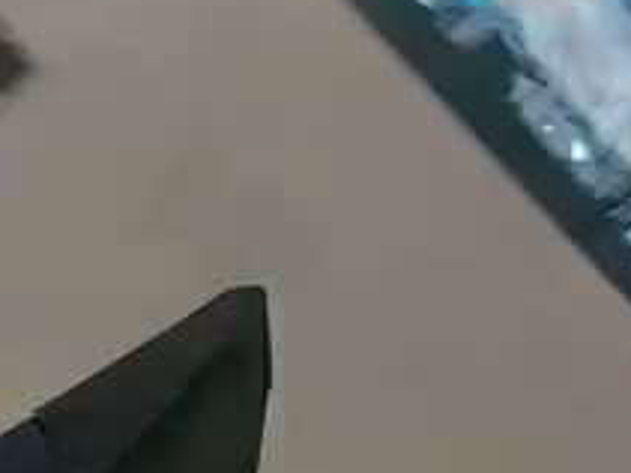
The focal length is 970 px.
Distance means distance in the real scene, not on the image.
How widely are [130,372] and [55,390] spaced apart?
0.175 metres

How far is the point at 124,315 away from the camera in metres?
0.247

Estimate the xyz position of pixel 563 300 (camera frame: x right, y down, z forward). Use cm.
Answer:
(6.2, 1.6, 23.7)

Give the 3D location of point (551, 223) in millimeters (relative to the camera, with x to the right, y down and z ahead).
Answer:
(58, -3, 235)

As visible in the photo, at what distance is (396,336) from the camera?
24.2cm

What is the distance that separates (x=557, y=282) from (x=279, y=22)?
3.66 inches

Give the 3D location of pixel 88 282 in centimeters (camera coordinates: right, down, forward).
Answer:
(-5.4, 1.1, 24.7)

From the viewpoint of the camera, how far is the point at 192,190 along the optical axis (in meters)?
0.241

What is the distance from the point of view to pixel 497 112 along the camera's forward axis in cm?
23.2

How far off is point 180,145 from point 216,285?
0.116 feet

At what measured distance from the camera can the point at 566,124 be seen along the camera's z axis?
231mm

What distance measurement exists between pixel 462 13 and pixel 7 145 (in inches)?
4.51

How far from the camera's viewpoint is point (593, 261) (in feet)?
0.772

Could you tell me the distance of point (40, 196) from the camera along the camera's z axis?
0.802ft

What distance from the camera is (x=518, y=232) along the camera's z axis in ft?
0.774

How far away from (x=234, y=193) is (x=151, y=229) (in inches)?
0.88

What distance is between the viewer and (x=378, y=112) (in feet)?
0.769

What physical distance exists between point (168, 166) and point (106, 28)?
0.036m
